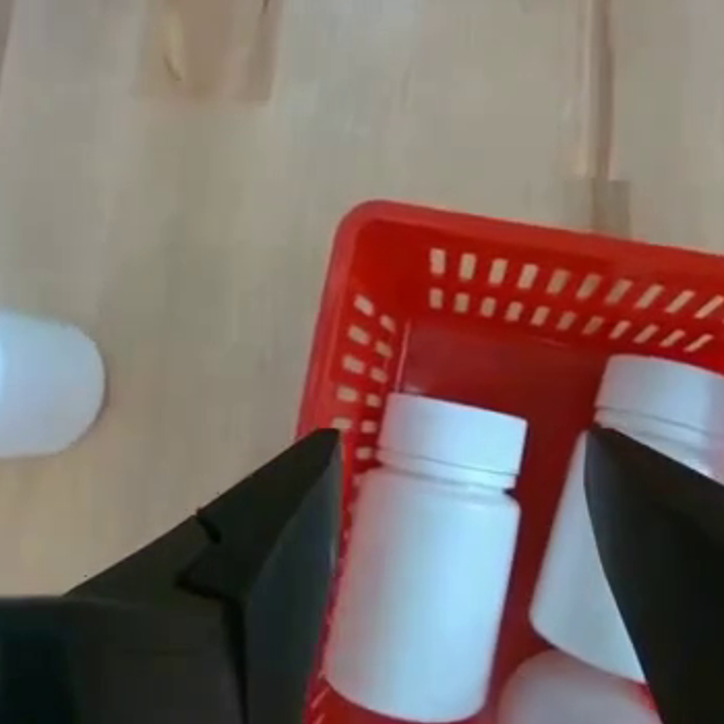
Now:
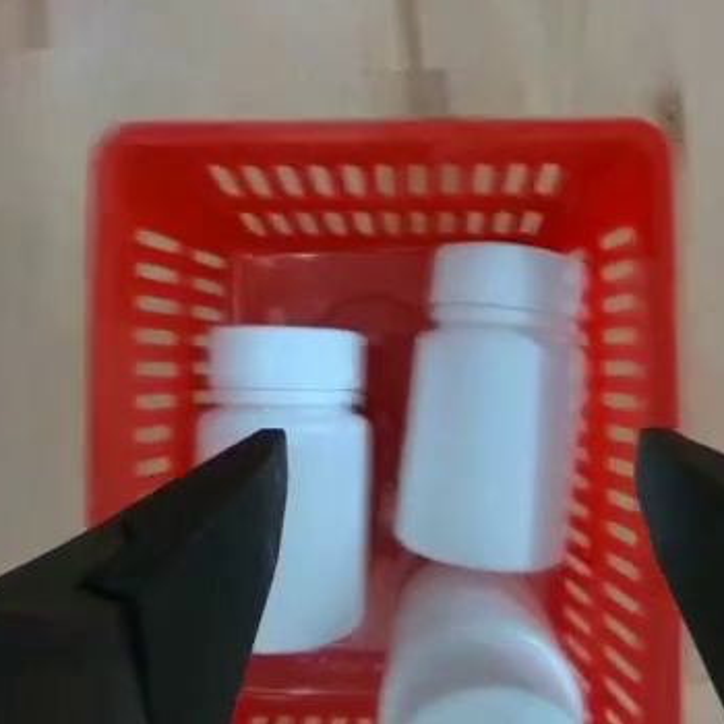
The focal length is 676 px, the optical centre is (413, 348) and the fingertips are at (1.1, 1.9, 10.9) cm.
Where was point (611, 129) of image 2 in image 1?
out of view
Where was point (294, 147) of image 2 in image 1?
[515, 246]
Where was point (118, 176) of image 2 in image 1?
[357, 246]
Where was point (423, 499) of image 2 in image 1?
[564, 594]
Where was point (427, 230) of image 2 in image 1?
[594, 332]
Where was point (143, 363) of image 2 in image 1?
[337, 417]
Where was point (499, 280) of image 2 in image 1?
[675, 398]
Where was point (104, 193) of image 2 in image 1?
[344, 260]
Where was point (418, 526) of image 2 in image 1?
[555, 619]
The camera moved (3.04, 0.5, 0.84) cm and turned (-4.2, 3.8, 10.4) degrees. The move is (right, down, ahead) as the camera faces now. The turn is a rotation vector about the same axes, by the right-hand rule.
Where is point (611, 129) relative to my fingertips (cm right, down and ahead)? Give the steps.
Same point in image 1: out of view, so can't triangulate
Depth by eye ≈ 12.7 cm
Right of the camera = (x − centre x) × depth ÷ focal length = (611 − 413) × 12.7 ÷ 676 = 3.7 cm
Down from the camera = (y − centre y) × depth ÷ focal length = (129 − 348) × 12.7 ÷ 676 = -4.1 cm
Offset = (right, down, depth) − fingertips = (3.7, -4.1, 12.7) − (1.1, 1.9, 10.9) = (2.6, -6.0, 1.8) cm
Between the fingers? no
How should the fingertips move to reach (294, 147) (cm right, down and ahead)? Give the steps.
Same point in image 1: (515, 246)
Lens distortion: small
With the camera's turn undone = (515, 246) rotated by (4.2, -3.8, -10.4) degrees = (446, 183)
Parallax in x = 446 − 294 = 152 px
Pixels from centre = 446 − 413 = 33 px
Depth = (focal length × move right − pixels from centre × move ahead) ÷ parallax = (676 × 3.04 − 33 × 0.84) ÷ 152 = (2055.04 − 27.72) ÷ 152 = 2027.32 ÷ 152 = 13.3 cm
Right of the camera = (x − centre x) × depth ÷ focal length = (294 − 413) × 13.3 ÷ 676 = -2.3 cm
Down from the camera = (y − centre y) × depth ÷ focal length = (147 − 348) × 13.3 ÷ 676 = -4.0 cm
Offset = (right, down, depth) − fingertips = (-2.3, -4.0, 13.3) − (1.1, 1.9, 10.9) = (-3.4, -5.9, 2.4) cm
Between the fingers? no
